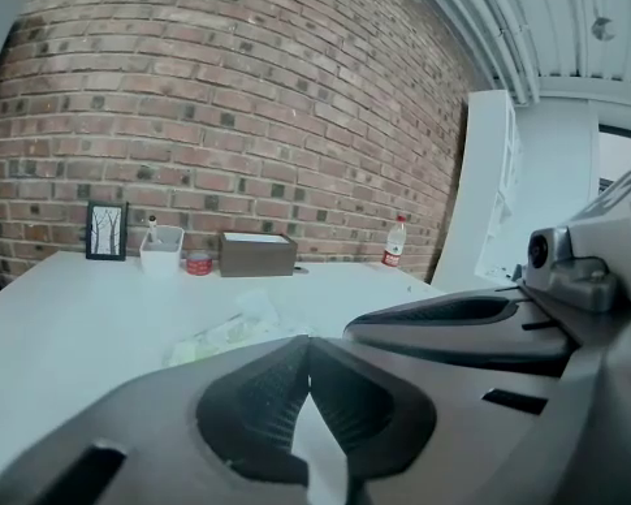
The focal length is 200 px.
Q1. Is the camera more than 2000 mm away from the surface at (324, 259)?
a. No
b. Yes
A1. a.

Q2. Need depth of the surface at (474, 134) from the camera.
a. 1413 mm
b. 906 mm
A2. b.

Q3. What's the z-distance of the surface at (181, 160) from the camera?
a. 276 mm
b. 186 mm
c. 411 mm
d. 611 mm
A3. c.

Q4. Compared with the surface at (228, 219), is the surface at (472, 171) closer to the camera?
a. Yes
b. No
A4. b.

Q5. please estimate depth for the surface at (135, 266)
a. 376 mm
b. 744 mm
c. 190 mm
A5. a.

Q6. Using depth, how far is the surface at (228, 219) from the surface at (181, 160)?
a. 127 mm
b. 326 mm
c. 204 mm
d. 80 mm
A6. c.

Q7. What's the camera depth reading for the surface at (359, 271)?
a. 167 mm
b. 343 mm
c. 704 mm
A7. c.

